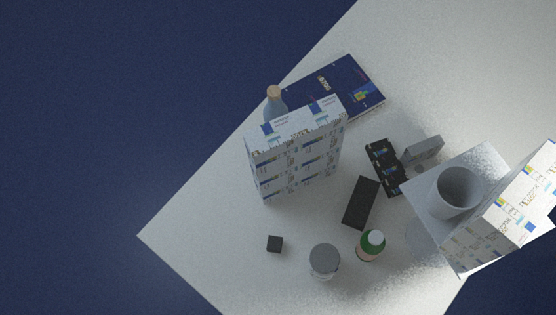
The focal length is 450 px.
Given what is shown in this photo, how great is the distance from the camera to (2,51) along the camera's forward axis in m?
2.359

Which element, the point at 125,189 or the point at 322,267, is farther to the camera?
the point at 125,189

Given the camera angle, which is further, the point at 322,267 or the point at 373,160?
the point at 373,160

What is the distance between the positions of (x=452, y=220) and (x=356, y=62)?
1.877 feet

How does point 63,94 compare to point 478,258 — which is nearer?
point 478,258

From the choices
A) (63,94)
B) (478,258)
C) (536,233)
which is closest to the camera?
(478,258)

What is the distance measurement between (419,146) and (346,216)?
9.46 inches

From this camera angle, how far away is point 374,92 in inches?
46.48

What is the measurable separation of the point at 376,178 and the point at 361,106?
19.4 centimetres

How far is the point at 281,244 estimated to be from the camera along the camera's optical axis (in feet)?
3.373

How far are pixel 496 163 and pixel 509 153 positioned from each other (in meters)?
0.340

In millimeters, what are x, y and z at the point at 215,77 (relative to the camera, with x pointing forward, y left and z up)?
(2245, 312, 401)

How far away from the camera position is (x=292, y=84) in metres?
1.200

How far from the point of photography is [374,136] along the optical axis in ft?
3.789

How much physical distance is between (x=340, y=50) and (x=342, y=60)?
0.053 metres

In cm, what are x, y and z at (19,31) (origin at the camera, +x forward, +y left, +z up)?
(240.8, 138.1, 67.5)

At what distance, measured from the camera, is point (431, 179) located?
2.702 ft

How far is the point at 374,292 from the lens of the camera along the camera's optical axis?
1.006 metres

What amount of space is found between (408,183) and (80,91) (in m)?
1.911

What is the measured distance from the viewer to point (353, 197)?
1.056 meters

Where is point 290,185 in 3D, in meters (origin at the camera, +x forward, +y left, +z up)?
(1.051, -0.030, -0.065)

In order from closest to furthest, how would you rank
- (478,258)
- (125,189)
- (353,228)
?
(478,258) < (353,228) < (125,189)

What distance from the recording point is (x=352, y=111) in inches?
45.69
